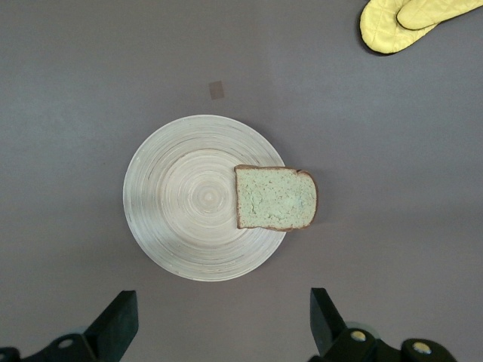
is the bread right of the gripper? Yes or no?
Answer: Yes
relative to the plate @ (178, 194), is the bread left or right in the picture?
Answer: right
